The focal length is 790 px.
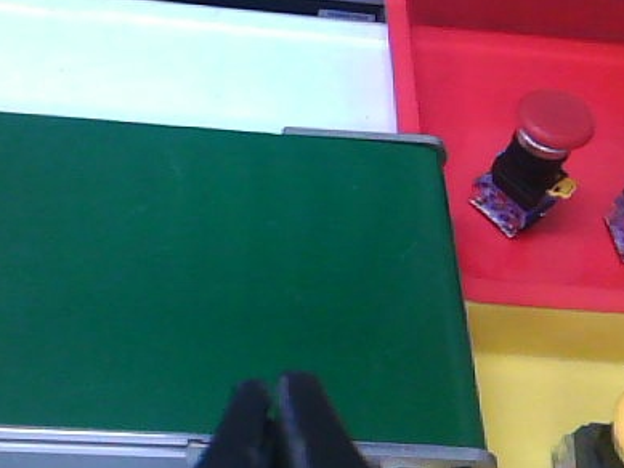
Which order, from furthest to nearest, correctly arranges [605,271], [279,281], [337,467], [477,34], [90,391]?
[477,34] > [605,271] > [279,281] > [90,391] > [337,467]

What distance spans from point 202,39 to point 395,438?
0.31m

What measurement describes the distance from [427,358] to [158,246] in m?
0.12

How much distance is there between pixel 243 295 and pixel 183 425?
0.06 meters

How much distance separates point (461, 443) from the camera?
0.29 meters

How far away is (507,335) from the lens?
15.23 inches

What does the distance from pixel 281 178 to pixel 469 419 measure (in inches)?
5.13

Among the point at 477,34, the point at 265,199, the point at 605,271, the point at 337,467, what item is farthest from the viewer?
the point at 477,34

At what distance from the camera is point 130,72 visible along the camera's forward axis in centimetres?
47.8

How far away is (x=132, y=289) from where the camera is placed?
311mm

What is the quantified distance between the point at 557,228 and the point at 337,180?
151mm

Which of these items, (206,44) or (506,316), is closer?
(506,316)

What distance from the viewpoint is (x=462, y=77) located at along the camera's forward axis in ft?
1.67

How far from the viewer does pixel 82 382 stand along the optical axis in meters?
0.28

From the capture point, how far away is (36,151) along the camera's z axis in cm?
34.3

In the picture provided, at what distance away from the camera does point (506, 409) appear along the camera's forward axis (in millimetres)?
377

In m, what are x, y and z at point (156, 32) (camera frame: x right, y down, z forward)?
(-0.100, -0.129, 0.500)

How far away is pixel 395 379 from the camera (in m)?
0.30

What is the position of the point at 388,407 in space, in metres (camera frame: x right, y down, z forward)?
(0.029, 0.065, 0.298)

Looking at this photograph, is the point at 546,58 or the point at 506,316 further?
the point at 546,58

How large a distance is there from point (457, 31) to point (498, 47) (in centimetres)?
2.8

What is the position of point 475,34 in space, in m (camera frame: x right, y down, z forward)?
(0.109, -0.133, 0.533)

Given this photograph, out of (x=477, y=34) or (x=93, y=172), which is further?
(x=477, y=34)
